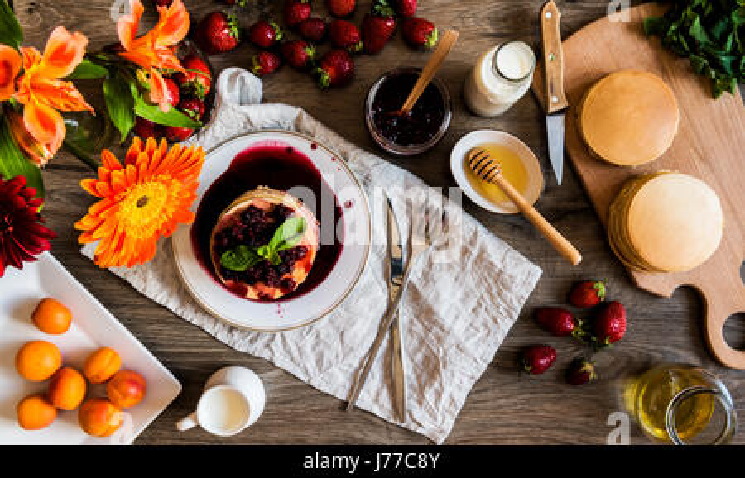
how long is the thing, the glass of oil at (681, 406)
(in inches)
4.2 in
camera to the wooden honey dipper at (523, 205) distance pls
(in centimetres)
65.6 cm
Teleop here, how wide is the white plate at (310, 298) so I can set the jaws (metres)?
0.182 m
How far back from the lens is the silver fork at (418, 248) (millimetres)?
678 mm
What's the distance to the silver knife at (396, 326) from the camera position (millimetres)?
680 mm
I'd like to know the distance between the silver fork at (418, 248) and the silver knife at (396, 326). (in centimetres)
7.6 cm
